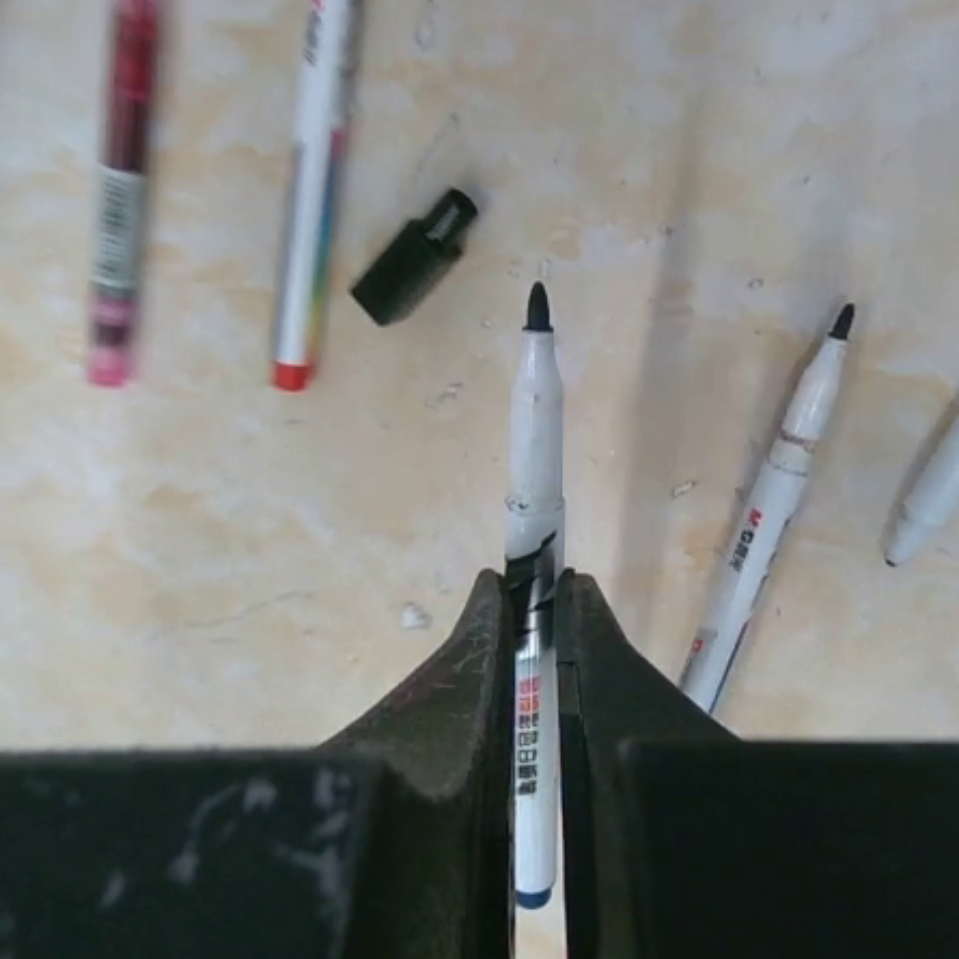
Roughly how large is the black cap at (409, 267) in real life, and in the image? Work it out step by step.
Real size ≈ 3.5 cm
Opposite edges: (369, 313), (470, 198)
Size in pixels = √((470 − 369)² + (313 − 198)²) = 153 px
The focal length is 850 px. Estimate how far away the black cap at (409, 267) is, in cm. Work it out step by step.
Distance from the camera = focal length × real size / size in pixels = 850 × 3.5 / 153 = 19.4 cm
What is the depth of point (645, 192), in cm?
17.8
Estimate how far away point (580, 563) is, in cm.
21.1
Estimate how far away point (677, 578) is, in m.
0.204
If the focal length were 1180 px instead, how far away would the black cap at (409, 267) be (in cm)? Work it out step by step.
Distance from the camera = focal length × real size / size in pixels = 1180 × 3.5 / 153 = 27.0 cm
